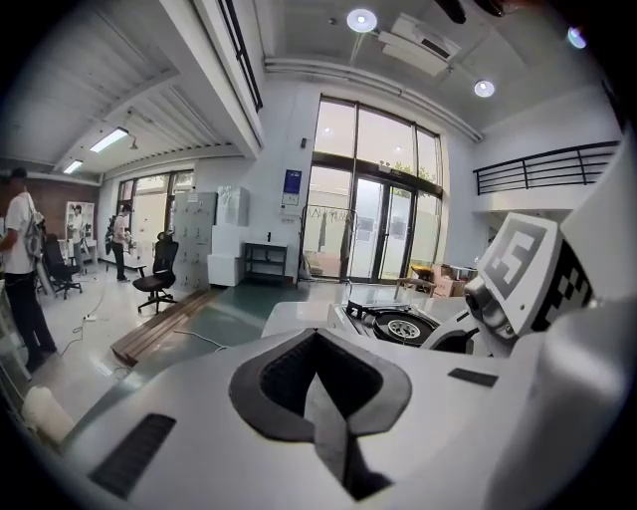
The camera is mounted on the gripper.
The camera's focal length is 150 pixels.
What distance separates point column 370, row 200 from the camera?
about 2.95 m
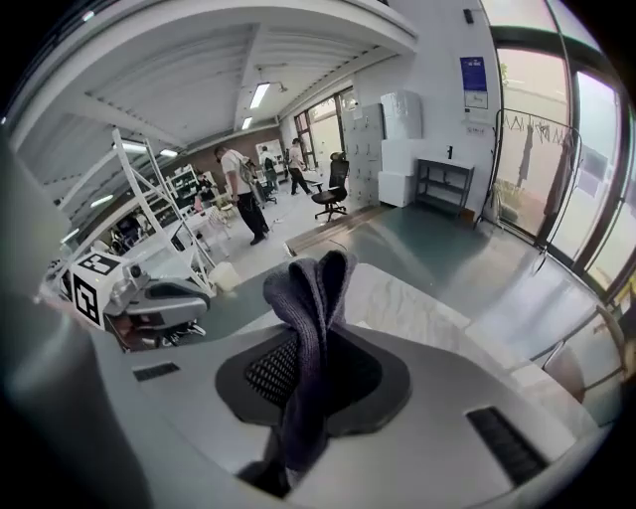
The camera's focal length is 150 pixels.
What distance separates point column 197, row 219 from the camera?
about 2.06 m
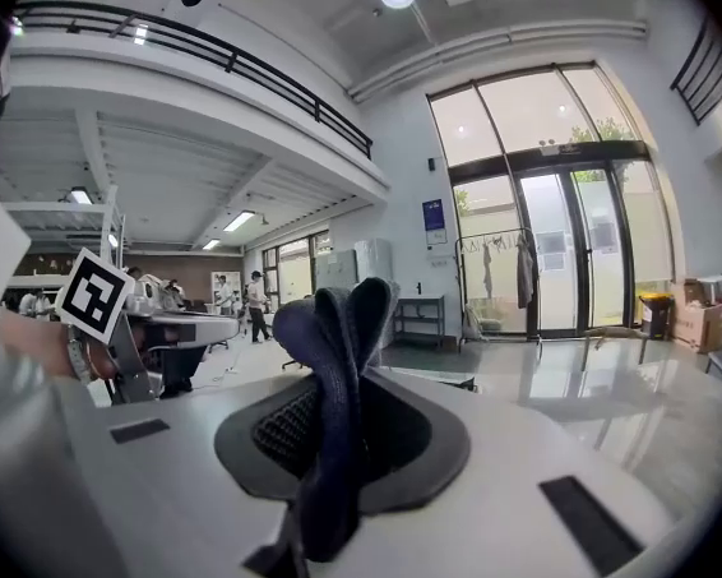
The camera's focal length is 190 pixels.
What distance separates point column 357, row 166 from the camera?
about 2.32 m
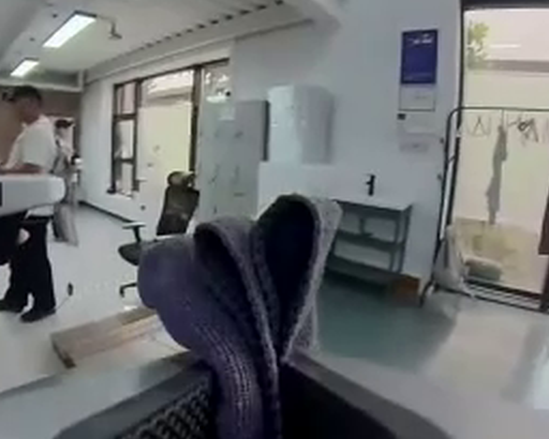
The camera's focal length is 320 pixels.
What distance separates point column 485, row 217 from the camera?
about 2.28 m
